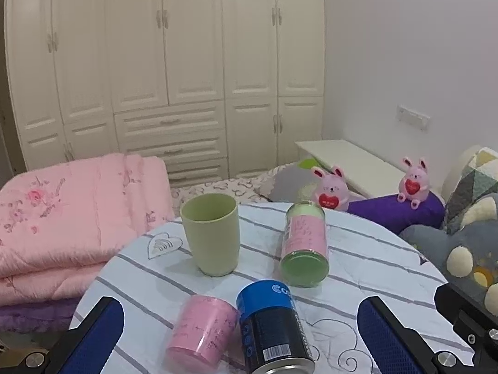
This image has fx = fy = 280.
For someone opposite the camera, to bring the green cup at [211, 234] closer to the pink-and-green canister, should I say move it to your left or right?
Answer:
Left.
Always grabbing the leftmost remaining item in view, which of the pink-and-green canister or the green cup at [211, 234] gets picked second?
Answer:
The pink-and-green canister.
